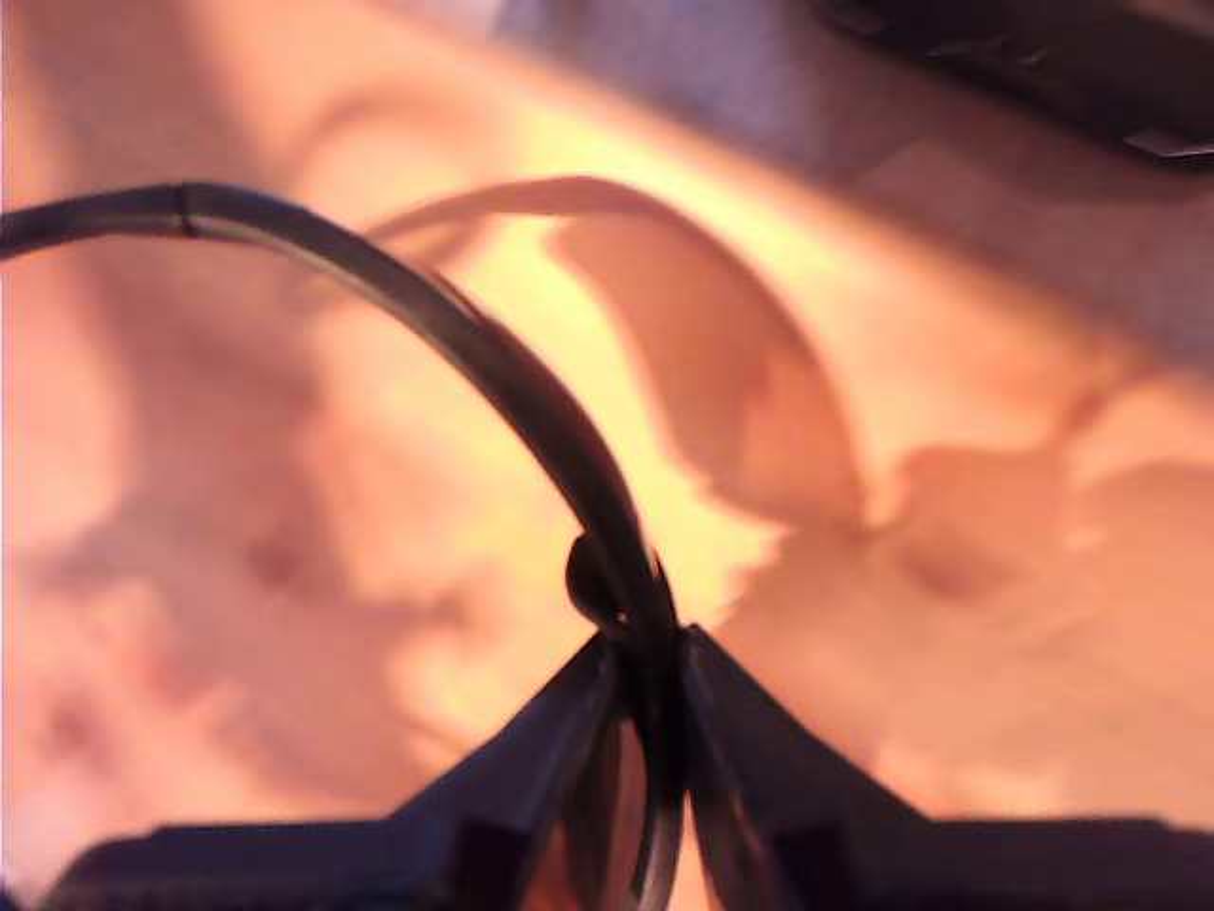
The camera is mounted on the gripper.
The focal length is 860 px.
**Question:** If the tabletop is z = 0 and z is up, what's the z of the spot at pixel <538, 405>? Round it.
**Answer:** 6 cm.

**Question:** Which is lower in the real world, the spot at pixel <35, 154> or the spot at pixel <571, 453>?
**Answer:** The spot at pixel <35, 154>.

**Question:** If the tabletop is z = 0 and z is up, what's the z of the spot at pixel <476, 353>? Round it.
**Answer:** 6 cm.

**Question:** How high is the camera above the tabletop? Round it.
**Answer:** 14 cm.

